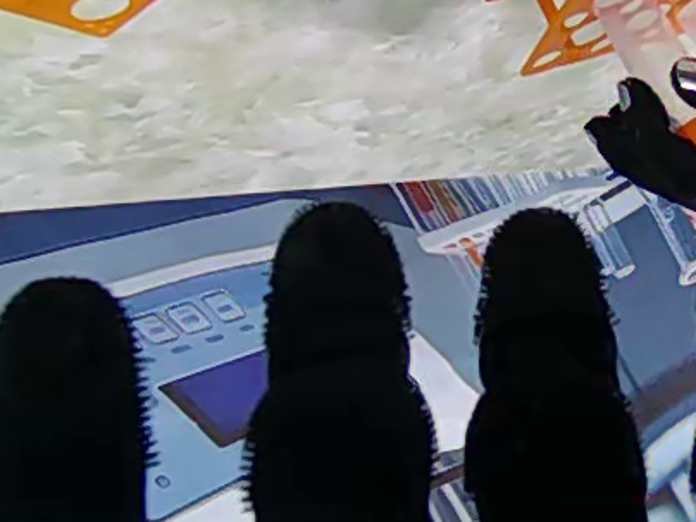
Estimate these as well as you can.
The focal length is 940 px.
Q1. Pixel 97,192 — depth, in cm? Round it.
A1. approx. 57 centimeters

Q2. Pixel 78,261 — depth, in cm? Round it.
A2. approx. 75 centimeters

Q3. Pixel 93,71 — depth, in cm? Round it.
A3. approx. 45 centimeters

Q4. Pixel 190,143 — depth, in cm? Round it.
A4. approx. 55 centimeters

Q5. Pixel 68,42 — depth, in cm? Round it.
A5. approx. 42 centimeters

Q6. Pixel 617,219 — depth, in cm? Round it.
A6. approx. 129 centimeters

